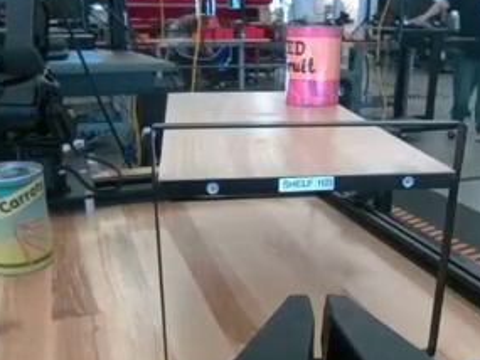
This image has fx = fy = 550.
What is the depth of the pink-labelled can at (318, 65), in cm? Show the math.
True size ≈ 5.3 cm
Edges: (287, 65), (339, 65)
Size in the image = 339 - 287 = 52 px
Depth = focal length * true size / size in the image = 550 * 5.3 / 52 = 56.1 cm
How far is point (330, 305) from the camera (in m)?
0.099
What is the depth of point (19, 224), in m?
0.528
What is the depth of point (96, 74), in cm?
124.2
